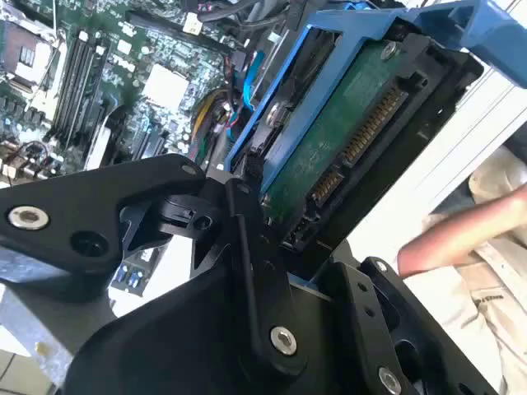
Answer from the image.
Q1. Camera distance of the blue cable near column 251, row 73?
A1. 315 mm or so.

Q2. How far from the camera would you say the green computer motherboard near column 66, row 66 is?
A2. It's 383 mm away.

